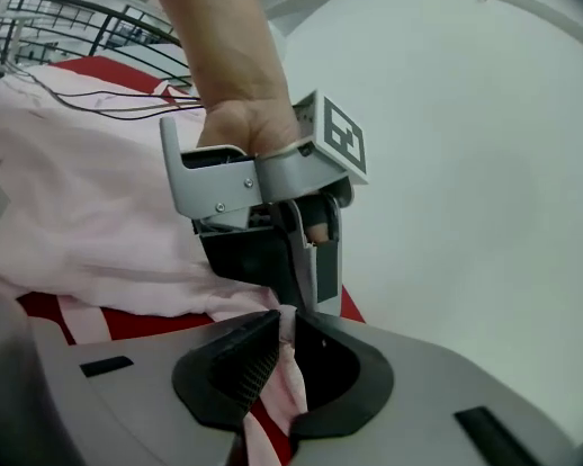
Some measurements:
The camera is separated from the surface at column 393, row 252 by 33.6 cm.
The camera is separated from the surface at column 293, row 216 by 12.3 cm.
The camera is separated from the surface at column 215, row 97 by 10.7 cm.
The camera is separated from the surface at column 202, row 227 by 12.1 cm.
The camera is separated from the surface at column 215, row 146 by 10.3 cm.
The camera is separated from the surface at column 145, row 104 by 26.1 cm.
